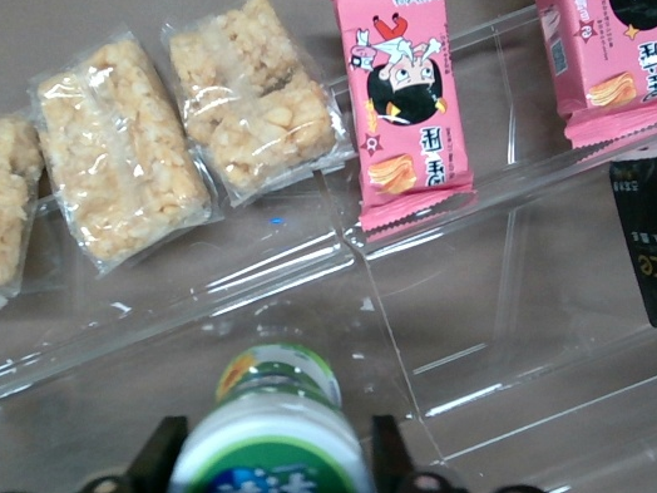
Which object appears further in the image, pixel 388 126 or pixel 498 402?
pixel 498 402

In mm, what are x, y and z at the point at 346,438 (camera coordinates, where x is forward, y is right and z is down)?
(125, 5, 51)

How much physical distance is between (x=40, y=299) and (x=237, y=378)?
0.17m

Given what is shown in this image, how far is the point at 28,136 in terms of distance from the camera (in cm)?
25.4

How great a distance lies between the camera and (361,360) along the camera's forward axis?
11.33 inches

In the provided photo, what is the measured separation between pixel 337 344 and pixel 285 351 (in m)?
0.10

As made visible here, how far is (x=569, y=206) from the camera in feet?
0.96

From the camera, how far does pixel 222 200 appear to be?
27.3 centimetres

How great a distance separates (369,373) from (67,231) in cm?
19.5

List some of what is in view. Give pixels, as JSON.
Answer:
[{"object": "clear shelf", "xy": [510, 277]}]

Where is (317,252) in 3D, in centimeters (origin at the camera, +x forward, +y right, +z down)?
(28.4, -0.6, 0.4)

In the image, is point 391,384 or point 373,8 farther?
point 391,384

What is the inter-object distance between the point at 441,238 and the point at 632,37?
13.1 centimetres

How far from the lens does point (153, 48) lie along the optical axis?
27.7cm

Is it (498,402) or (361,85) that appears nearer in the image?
(361,85)

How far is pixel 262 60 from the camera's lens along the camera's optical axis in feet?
0.81

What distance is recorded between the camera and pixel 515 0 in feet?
0.94

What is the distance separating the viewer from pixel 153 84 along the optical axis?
252 mm
